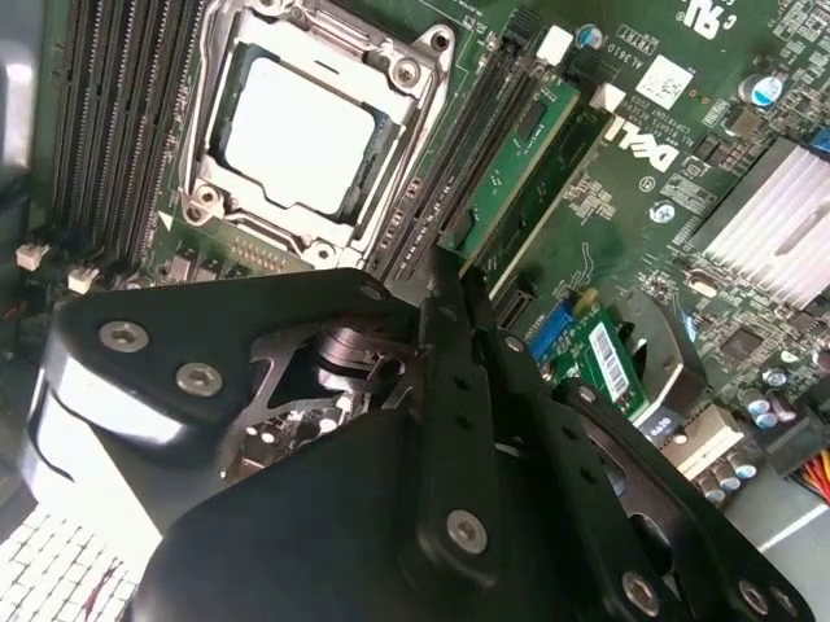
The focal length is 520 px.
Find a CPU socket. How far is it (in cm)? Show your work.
Pixel: (318, 109)
Endpoints: (195, 108), (419, 154)
Apparent span = √((419 - 195)² + (154 - 108)²) = 229 px
Real span ≈ 7.7 cm
Depth = focal length × real span / apparent span = 520 × 7.7 / 229 = 17.5 cm
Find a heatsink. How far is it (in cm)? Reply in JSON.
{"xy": [773, 220], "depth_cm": 16.2}
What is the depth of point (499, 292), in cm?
19.8
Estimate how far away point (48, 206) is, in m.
0.198
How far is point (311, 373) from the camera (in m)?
0.110
